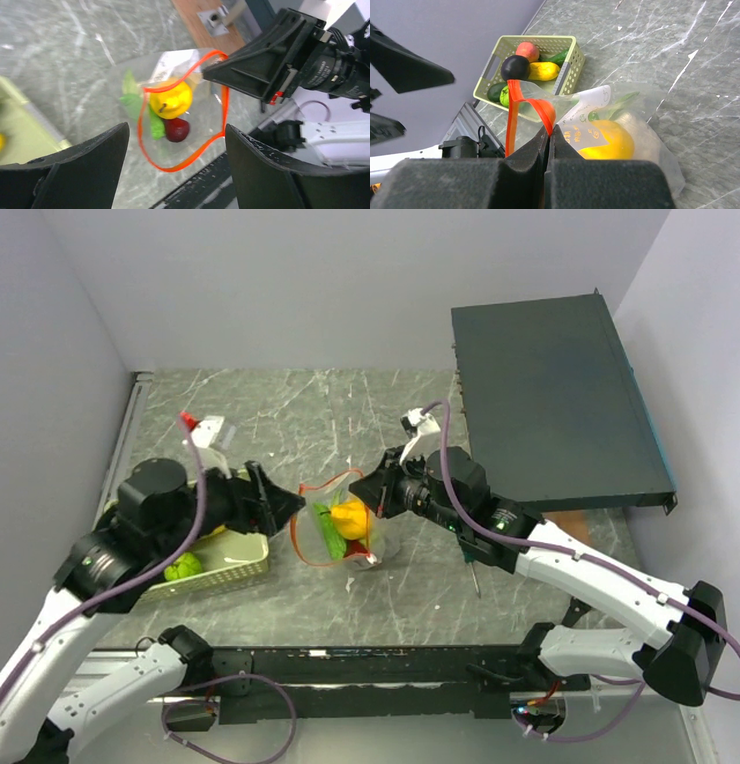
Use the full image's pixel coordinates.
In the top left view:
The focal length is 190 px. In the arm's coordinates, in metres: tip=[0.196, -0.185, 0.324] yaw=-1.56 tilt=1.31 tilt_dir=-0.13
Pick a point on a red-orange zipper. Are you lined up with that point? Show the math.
Red-orange zipper: at (183, 163)
Going straight down, the gripper lands at: (112, 160)
Error right in the picture ≈ 0.169 m
Error up in the picture ≈ 0.001 m
Picture right, in the arm's axes = (cos(yaw), sin(yaw)) = (cos(-1.56), sin(-1.56)) = (0.011, -1.000)
Picture up, in the arm's axes = (-sin(yaw), cos(yaw)) = (1.000, 0.011)
Move = error right × picture right + error up × picture up = 0.169 × (0.011, -1.000) + 0.001 × (1.000, 0.011) = (0.003, -0.169) m
New position = tip + move = (0.196, -0.185) + (0.003, -0.169) = (0.199, -0.354) m
Distance to move = √(0.003² + (-0.169)²) = 0.169 m
Lined up (within 0.02 m)? 0.169 ≥ 0.02, so no
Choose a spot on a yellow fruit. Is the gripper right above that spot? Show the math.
Yellow fruit: at (174, 100)
Going straight down, the gripper lands at: (112, 160)
Error right in the picture ≈ 0.049 m
Error up in the picture ≈ 0.075 m
Picture right, in the arm's axes = (cos(yaw), sin(yaw)) = (cos(-1.56), sin(-1.56)) = (0.011, -1.000)
Picture up, in the arm's axes = (-sin(yaw), cos(yaw)) = (1.000, 0.011)
Move = error right × picture right + error up × picture up = 0.049 × (0.011, -1.000) + 0.075 × (1.000, 0.011) = (0.076, -0.048) m
New position = tip + move = (0.196, -0.185) + (0.076, -0.048) = (0.272, -0.233) m
Distance to move = √(0.076² + (-0.048)²) = 0.090 m
Lined up (within 0.02 m)? 0.090 ≥ 0.02, so no
